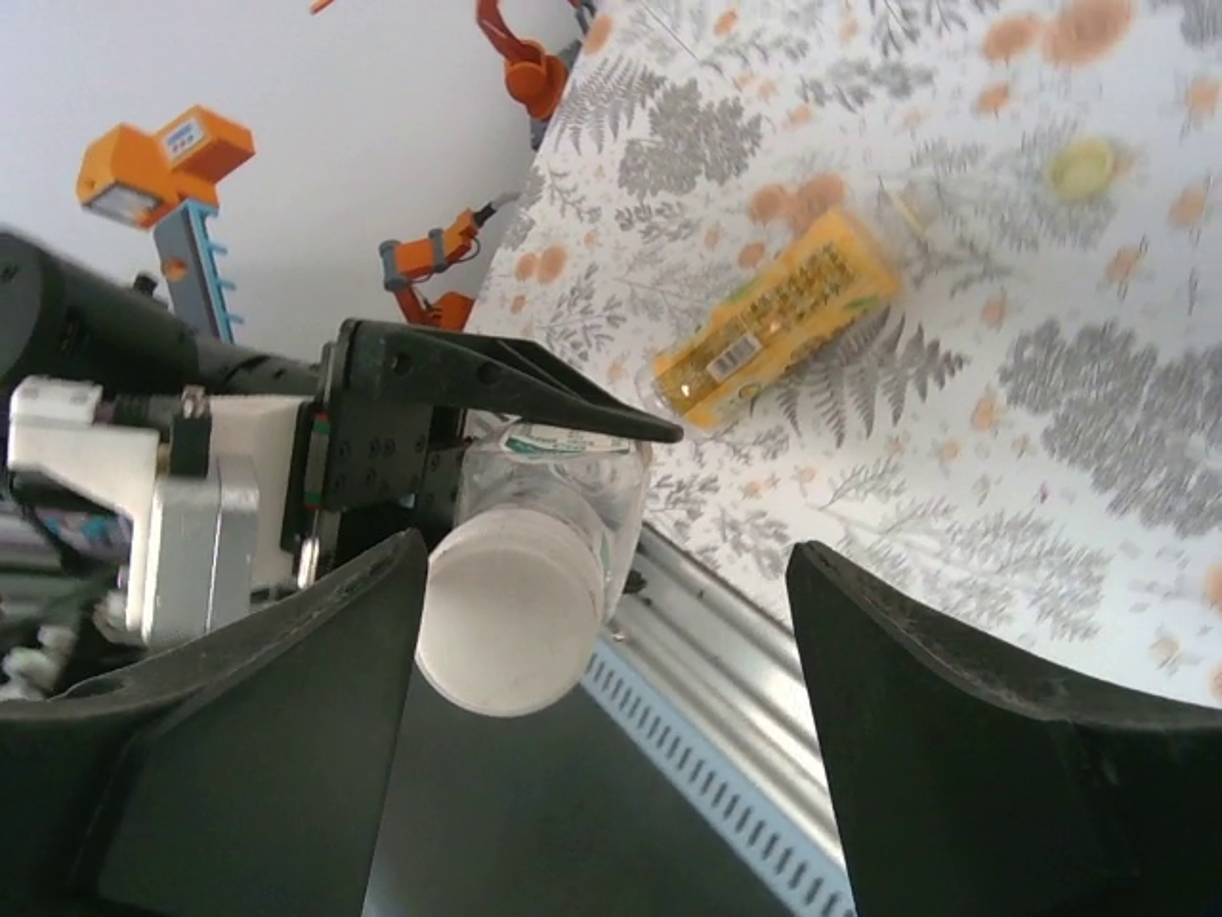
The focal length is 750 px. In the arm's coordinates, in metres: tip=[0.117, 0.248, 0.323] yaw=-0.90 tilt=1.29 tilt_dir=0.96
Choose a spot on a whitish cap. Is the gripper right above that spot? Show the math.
Whitish cap: at (501, 621)
Where the gripper would land: (1065, 633)
Offset right in the image ≈ -0.023 m
Offset up in the image ≈ -0.013 m
Image right, in the arm's axes = (cos(yaw), sin(yaw)) = (cos(-0.90), sin(-0.90)) = (0.622, -0.783)
Image up, in the arm's axes = (-sin(yaw), cos(yaw)) = (0.783, 0.622)
Move = offset right × image right + offset up × image up = -0.023 × (0.622, -0.783) + (-0.013) × (0.783, 0.622) = (-0.024, 0.010) m
Target = tip + move = (0.117, 0.248) + (-0.024, 0.010) = (0.093, 0.258) m
Distance to move = √((-0.024)² + 0.010²) = 0.026 m
Lined up (within 0.02 m)? 0.026 ≥ 0.02, so no
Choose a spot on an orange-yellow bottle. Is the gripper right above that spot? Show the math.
Orange-yellow bottle: at (774, 325)
Where the gripper would land: (1065, 633)
Offset right in the image ≈ -0.115 m
Offset up in the image ≈ 0.183 m
Image right, in the arm's axes = (cos(yaw), sin(yaw)) = (cos(-0.90), sin(-0.90)) = (0.622, -0.783)
Image up, in the arm's axes = (-sin(yaw), cos(yaw)) = (0.783, 0.622)
Move = offset right × image right + offset up × image up = -0.115 × (0.622, -0.783) + 0.183 × (0.783, 0.622) = (0.072, 0.204) m
Target = tip + move = (0.117, 0.248) + (0.072, 0.204) = (0.189, 0.452) m
Distance to move = √(0.072² + 0.204²) = 0.216 m
Lined up (within 0.02 m)? 0.216 ≥ 0.02, so no
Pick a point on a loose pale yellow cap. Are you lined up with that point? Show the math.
Loose pale yellow cap: at (1079, 169)
Where the gripper would land: (1065, 633)
Offset right in the image ≈ 0.045 m
Offset up in the image ≈ 0.240 m
Image right, in the arm's axes = (cos(yaw), sin(yaw)) = (cos(-0.90), sin(-0.90)) = (0.622, -0.783)
Image up, in the arm's axes = (-sin(yaw), cos(yaw)) = (0.783, 0.622)
Move = offset right × image right + offset up × image up = 0.045 × (0.622, -0.783) + 0.240 × (0.783, 0.622) = (0.216, 0.114) m
Target = tip + move = (0.117, 0.248) + (0.216, 0.114) = (0.333, 0.362) m
Distance to move = √(0.216² + 0.114²) = 0.244 m
Lined up (within 0.02 m)? 0.244 ≥ 0.02, so no
